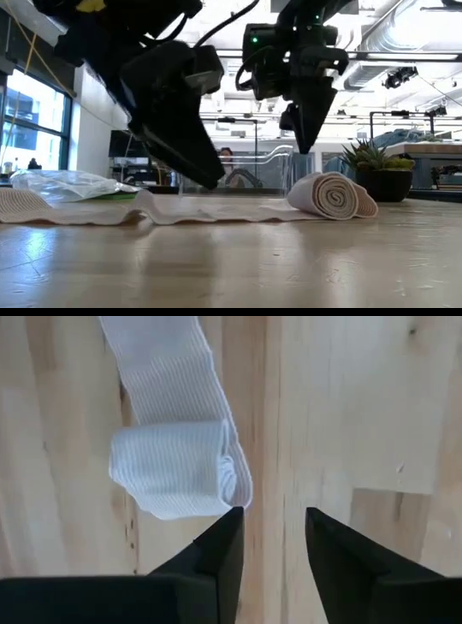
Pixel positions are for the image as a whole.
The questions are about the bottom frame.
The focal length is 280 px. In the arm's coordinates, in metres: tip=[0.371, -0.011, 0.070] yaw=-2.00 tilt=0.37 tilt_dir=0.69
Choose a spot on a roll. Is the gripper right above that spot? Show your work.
Roll: at (177, 470)
Going straight down, the gripper lands at: (305, 476)
Offset right in the picture ≈ -0.075 m
Offset up in the picture ≈ 0.007 m
Picture right, in the arm's axes = (cos(yaw), sin(yaw)) = (cos(-2.00), sin(-2.00)) = (-0.416, -0.909)
Picture up, in the arm's axes = (-sin(yaw), cos(yaw)) = (0.909, -0.416)
Move = offset right * picture right + offset up * picture up = -0.075 * (-0.416, -0.909) + 0.007 * (0.909, -0.416) = (0.038, 0.065) m
New position = tip + move = (0.371, -0.011) + (0.038, 0.065) = (0.409, 0.054) m
Length of the move = sqrt(0.038^2 + 0.065^2) = 0.075 m
Lined up (within 0.02 m)? 0.075 >= 0.02, so no
